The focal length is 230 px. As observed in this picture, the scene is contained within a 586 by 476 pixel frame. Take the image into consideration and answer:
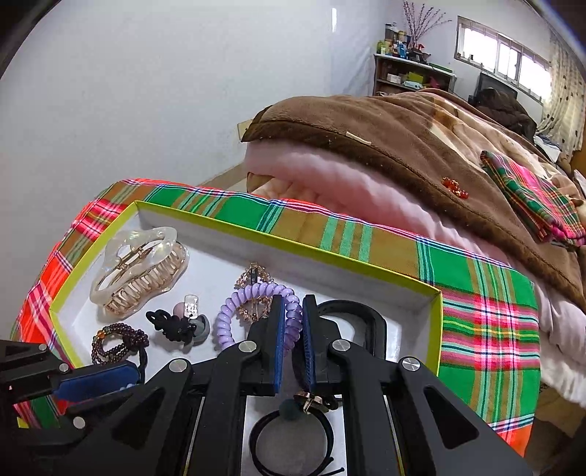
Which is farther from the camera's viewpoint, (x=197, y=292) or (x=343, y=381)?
(x=197, y=292)

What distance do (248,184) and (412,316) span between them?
0.414 metres

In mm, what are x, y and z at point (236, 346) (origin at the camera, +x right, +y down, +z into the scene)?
(-21, 38, 78)

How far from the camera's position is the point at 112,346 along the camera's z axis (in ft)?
0.401

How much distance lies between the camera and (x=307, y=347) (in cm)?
8.3

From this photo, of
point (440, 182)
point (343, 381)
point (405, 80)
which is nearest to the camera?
point (343, 381)

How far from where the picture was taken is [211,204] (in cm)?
22.0

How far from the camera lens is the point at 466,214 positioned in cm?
23.9

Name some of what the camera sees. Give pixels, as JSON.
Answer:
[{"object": "lilac spiral hair tie", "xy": [256, 311]}]

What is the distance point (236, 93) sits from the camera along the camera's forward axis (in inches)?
33.05

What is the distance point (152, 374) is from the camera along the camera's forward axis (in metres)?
0.113

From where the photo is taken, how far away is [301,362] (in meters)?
0.112

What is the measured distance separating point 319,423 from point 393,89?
230.6 cm

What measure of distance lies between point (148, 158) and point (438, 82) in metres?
2.163

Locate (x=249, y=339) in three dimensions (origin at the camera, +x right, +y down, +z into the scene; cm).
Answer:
(-1.7, 3.9, 8.6)

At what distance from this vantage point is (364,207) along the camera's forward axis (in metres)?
0.291

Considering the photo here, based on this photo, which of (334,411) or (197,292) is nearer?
(334,411)

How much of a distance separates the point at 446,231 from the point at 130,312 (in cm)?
35.8
